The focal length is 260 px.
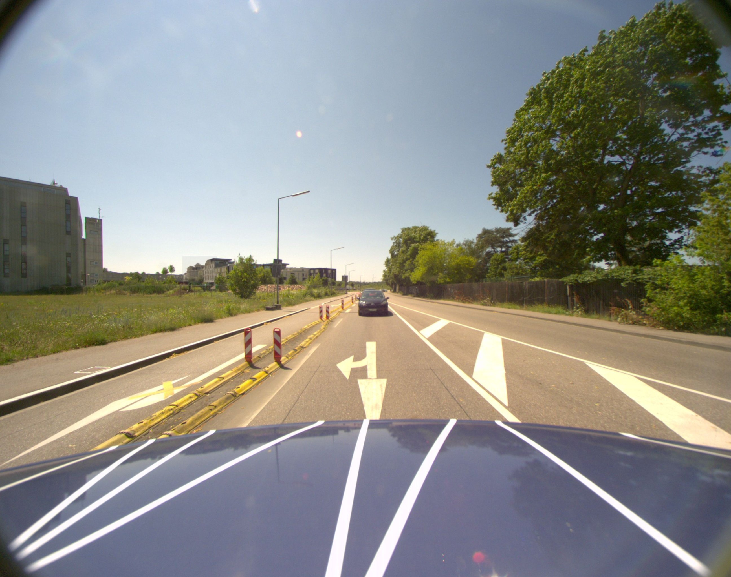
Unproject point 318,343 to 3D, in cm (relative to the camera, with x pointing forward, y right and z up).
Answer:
(805, -151, -162)

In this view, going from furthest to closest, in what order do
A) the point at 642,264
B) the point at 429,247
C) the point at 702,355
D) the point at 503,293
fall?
the point at 429,247
the point at 642,264
the point at 503,293
the point at 702,355

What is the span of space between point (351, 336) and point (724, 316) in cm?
1234

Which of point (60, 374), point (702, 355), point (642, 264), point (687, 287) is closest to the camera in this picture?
point (60, 374)

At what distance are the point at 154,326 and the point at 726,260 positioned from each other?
20849mm

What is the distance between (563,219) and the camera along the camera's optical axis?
23685mm

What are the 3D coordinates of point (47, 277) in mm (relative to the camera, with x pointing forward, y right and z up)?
(58907, -73366, 3084)

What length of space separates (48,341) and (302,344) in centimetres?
646

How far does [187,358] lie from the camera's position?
21.5 feet

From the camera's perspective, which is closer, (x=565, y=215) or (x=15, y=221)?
(x=565, y=215)

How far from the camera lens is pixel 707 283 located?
8694 millimetres

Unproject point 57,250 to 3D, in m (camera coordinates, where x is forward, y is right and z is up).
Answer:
(59.99, -72.28, 9.45)

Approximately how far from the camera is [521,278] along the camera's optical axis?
62.5 m

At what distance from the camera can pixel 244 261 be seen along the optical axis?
2899 centimetres

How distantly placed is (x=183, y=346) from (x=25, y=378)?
9.00ft

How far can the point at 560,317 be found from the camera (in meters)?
14.5

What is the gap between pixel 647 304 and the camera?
34.2ft

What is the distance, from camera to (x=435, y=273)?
121 feet

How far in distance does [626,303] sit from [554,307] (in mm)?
4063

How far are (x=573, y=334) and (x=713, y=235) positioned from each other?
6615 millimetres

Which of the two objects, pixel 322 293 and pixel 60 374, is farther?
pixel 322 293

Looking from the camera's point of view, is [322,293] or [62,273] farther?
[62,273]

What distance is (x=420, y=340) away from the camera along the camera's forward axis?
820 centimetres
